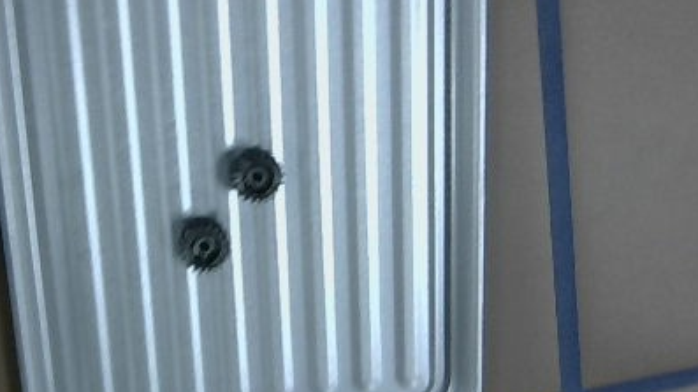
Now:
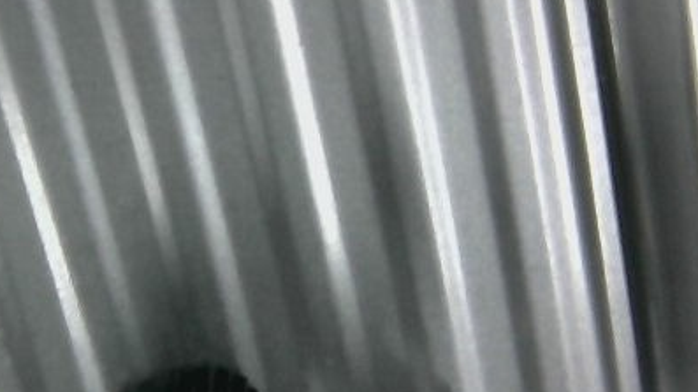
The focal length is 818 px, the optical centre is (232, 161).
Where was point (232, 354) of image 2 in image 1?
[271, 145]
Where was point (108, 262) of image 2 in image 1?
[226, 94]
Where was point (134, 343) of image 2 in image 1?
[229, 134]
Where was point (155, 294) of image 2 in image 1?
[243, 112]
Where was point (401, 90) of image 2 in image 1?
[363, 40]
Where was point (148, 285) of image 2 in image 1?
[241, 108]
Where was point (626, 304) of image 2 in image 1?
[443, 151]
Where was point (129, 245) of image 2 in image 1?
[236, 88]
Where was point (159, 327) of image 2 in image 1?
[242, 127]
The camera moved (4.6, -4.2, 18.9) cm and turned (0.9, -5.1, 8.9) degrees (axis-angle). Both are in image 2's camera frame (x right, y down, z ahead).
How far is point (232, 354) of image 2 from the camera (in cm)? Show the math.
In image 1: (271, 145)
Lens distortion: small
Corrected for the turn = (271, 145) rotated by (-0.9, 5.1, -8.9) degrees = (342, 146)
Disparity in y = 146 - 354 = -208 px
Pixels from centre = 146 - 161 = -15 px
Depth = (focal length * move down - pixels from centre * move ahead) / disparity = (818 * (-4.2) - (-15) * 18.9) / (-208) = (-3435.6 - (-283.5)) / (-208) = -3152.1 / (-208) = 15.2 cm
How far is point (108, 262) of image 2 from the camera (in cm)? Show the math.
In image 1: (226, 94)
Lens distortion: small
Corrected for the turn = (226, 94) rotated by (-0.9, 5.1, -8.9) degrees = (289, 103)
Disparity in x = 289 - 108 = 181 px
Pixels from centre = 289 - 232 = 57 px
Depth = (focal length * move right - pixels from centre * move ahead) / disparity = (818 * 4.6 - 57 * 18.9) / 181 = (3762.8 - 1077.3) / 181 = 2685.5 / 181 = 14.8 cm
